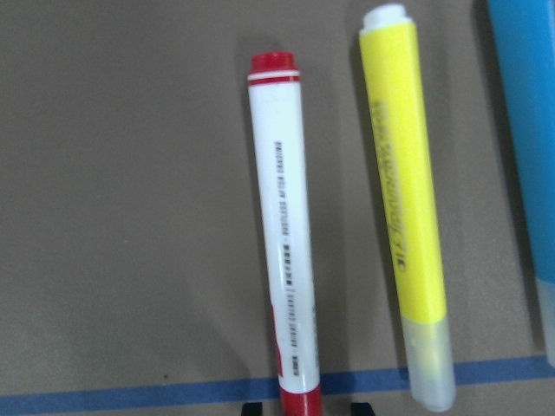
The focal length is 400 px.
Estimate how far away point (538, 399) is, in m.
0.15
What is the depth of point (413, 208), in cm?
12.2
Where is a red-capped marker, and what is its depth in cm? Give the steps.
Pixel: (274, 81)
Endpoints: (264, 236), (309, 233)
Size in the image = sqrt((309 - 264)^2 + (236 - 233)^2) = 45 px
Real size ≈ 1.4 cm
Depth = focal length * real size / size in the image = 400 * 1.4 / 45 = 12.4 cm
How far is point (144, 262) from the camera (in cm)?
14.9
